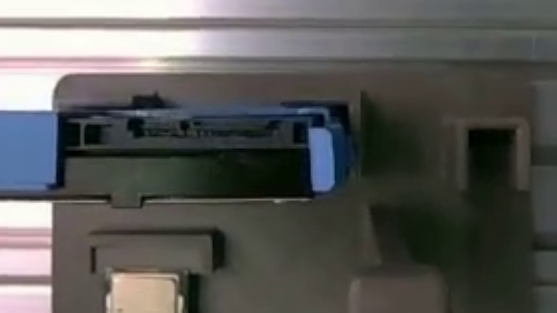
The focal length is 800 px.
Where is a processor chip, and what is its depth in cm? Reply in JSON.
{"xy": [145, 301], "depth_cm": 34.3}
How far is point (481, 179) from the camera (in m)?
0.36
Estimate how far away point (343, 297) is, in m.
0.36
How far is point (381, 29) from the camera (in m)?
0.37
